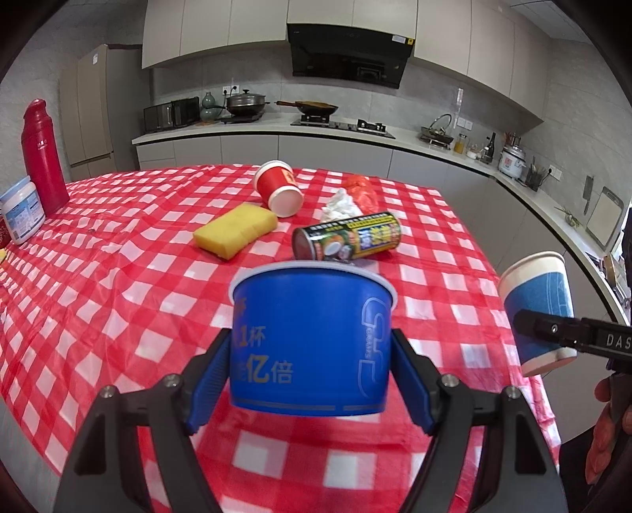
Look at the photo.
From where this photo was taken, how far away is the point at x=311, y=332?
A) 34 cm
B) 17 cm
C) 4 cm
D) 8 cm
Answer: D
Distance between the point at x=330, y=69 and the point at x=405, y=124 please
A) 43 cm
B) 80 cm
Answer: B
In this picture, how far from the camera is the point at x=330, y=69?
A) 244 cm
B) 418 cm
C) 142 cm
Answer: C
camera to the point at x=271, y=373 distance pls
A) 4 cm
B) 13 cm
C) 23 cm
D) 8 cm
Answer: D
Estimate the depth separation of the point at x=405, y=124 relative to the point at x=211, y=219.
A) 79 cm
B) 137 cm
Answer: B
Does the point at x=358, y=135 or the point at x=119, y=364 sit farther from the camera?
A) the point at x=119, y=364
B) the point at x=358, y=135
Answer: B
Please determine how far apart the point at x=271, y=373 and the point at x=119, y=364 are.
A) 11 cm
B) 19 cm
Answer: B
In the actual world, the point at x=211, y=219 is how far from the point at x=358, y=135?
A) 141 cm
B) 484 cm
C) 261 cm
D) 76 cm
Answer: A
